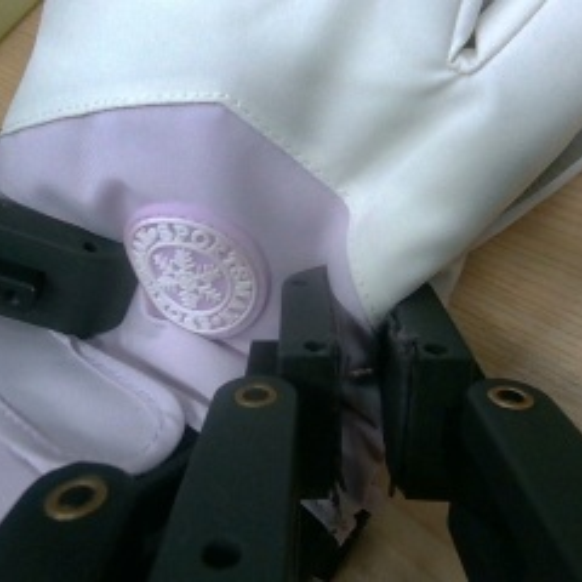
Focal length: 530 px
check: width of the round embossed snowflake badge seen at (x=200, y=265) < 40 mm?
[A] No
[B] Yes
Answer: B
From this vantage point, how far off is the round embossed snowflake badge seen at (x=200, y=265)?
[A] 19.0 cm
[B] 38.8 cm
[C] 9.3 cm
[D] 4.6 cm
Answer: C
